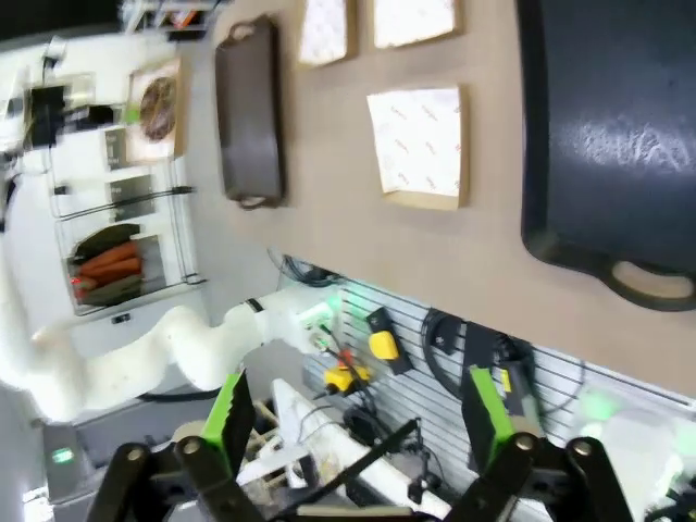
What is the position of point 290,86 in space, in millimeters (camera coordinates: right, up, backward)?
(-104, 330, -651)

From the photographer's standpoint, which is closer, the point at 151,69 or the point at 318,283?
the point at 151,69

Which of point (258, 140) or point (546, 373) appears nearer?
point (546, 373)

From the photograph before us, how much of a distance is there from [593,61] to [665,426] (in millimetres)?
486

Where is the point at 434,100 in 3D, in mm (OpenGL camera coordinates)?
(101, 201, -430)

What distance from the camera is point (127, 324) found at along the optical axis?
11.901ft

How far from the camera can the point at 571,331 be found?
0.382 metres

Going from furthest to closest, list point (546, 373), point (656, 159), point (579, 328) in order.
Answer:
point (546, 373) → point (579, 328) → point (656, 159)

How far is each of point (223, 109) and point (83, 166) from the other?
321.5cm

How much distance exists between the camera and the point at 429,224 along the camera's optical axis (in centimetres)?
50.3

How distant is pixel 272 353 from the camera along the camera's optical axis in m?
3.172

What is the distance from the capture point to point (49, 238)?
3004mm

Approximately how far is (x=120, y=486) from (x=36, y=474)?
179.87 inches

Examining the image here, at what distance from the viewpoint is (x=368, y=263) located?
616 millimetres

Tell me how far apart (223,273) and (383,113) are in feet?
10.757

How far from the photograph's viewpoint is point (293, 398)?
116.0 cm

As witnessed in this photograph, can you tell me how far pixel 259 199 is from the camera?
0.824 meters

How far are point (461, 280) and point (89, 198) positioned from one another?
384.6 cm

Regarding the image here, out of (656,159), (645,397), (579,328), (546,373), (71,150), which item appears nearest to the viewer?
(656,159)

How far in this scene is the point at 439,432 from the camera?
2.618 feet

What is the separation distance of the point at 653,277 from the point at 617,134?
13.7 cm

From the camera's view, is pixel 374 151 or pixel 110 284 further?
pixel 110 284

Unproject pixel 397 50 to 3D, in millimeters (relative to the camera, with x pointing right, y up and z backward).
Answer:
(63, 287, -457)
